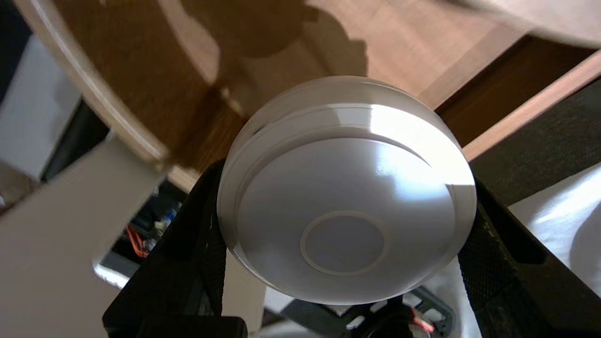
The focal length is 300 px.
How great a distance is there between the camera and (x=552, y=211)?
1.572ft

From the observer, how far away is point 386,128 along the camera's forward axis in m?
0.073

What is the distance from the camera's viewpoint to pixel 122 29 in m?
0.205

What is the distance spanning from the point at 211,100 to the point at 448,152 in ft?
0.803

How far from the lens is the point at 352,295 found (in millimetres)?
99

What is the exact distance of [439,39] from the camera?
23.6 cm

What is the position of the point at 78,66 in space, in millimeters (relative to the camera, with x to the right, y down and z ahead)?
(-133, -63, 179)

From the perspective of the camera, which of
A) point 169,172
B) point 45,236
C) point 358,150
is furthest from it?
point 169,172

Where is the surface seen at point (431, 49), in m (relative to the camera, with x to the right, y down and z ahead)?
(0.105, -0.098, 0.242)

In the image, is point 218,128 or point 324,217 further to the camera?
point 218,128

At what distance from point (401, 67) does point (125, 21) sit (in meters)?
0.211

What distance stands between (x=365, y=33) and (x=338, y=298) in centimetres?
21.2

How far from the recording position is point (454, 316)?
0.450 meters

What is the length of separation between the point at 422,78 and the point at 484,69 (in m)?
0.049

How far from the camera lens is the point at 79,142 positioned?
309mm

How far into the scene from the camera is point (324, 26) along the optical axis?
24.4 centimetres

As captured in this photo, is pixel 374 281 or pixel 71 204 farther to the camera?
pixel 71 204

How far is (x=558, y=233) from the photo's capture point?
18.44 inches

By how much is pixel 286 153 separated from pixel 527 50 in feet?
0.787

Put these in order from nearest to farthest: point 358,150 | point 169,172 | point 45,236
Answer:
point 358,150
point 45,236
point 169,172

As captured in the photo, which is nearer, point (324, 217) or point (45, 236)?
point (324, 217)

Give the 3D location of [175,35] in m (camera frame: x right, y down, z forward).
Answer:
(-0.108, -0.117, 0.260)

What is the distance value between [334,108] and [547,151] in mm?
668
